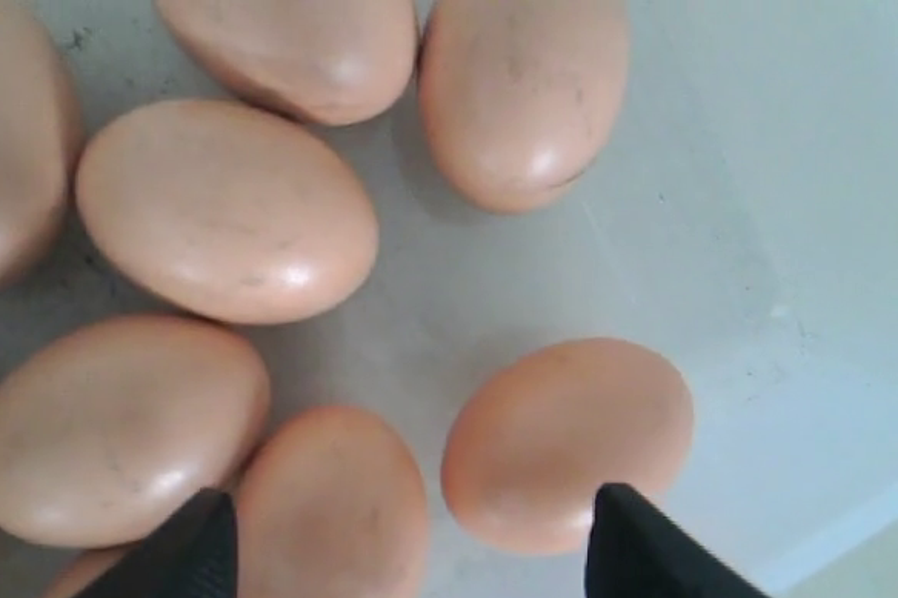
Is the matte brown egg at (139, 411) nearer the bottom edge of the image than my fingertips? No.
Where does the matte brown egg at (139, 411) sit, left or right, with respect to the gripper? Looks like left.
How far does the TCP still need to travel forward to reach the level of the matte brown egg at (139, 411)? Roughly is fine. About 2 centimeters.
